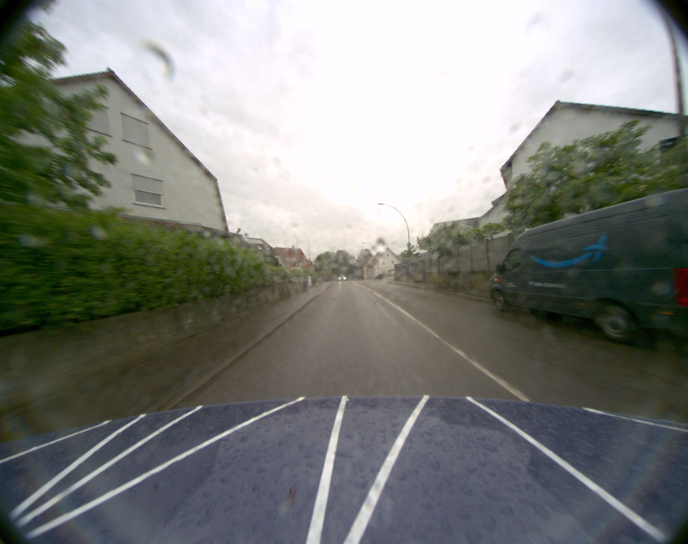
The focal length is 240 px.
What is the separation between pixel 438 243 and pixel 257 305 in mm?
14980

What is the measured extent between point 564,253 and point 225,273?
9.01 metres

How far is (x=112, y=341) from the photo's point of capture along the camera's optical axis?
3965mm

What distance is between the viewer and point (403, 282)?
31714 millimetres

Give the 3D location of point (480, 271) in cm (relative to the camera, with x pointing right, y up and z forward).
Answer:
(834, 23, 1493)

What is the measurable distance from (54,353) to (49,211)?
2.09 metres

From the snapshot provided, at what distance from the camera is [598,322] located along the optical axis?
191 inches

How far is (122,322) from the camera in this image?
4.36m

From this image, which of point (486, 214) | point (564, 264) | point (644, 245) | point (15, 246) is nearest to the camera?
point (15, 246)

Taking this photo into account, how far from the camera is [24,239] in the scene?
2860 millimetres

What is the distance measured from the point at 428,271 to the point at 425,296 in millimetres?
10052

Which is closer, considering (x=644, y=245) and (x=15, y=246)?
(x=15, y=246)

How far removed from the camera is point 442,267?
21062mm

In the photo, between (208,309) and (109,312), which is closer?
(109,312)

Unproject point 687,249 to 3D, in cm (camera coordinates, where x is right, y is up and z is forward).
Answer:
(503, 37, 356)

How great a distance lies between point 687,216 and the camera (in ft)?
11.8

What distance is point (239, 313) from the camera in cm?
858

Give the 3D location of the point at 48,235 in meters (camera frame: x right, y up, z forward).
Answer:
(-3.83, 0.50, 3.12)

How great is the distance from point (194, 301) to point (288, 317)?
3.41 meters

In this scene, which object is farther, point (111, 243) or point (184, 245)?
point (184, 245)

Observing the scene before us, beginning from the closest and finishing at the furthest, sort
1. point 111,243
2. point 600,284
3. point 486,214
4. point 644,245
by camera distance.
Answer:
point 111,243
point 644,245
point 600,284
point 486,214

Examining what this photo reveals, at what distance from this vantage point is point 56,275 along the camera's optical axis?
10.3 feet

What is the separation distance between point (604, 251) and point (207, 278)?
8.85 meters
